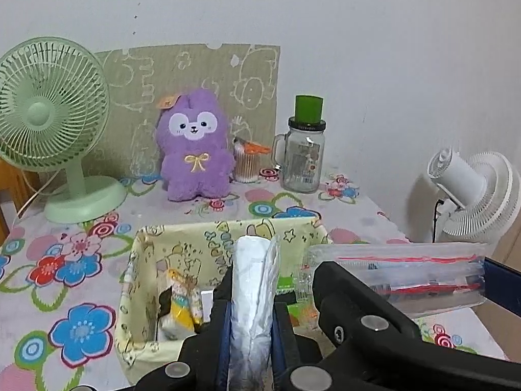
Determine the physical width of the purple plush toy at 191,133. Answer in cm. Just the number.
12.1

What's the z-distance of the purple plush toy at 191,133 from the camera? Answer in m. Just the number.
0.544

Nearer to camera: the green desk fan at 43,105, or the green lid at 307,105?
green desk fan

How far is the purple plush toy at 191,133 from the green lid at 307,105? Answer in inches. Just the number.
8.5

